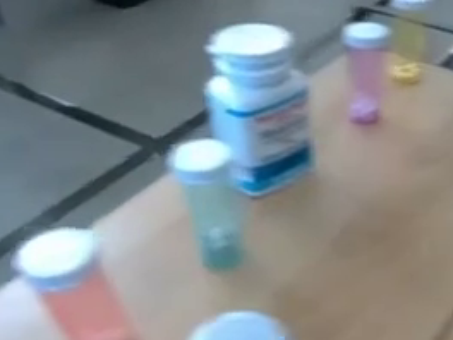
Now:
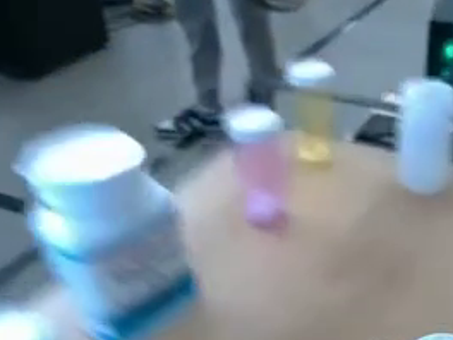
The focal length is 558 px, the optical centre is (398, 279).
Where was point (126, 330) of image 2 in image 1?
[260, 180]
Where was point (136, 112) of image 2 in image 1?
hidden
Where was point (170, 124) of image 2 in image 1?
hidden
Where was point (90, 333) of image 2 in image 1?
[229, 184]
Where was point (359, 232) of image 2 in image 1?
[439, 135]
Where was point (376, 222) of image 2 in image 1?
out of view
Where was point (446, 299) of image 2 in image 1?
out of view
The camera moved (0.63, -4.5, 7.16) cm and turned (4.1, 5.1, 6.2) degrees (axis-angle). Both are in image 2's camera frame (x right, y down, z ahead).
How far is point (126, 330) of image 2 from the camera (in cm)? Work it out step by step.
Same point in image 1: (260, 180)
Lens distortion: small
Corrected for the turn = (260, 180) rotated by (-4.1, -5.1, -6.2) degrees = (200, 237)
Parallax in y = 237 − 330 = -93 px
Pixels from centre = 237 − 279 = -42 px
Depth = (focal length × move down − pixels from centre × move ahead) ÷ parallax = (558 × (-4.5) − (-42) × 7.16) ÷ (-93) = (-2511 − (-300.72)) ÷ (-93) = -2210.28 ÷ (-93) = 23.8 cm
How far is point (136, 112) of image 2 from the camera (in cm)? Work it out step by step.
Same point in image 1: hidden, so can't triangulate
Depth by eye ≈ 254.5 cm
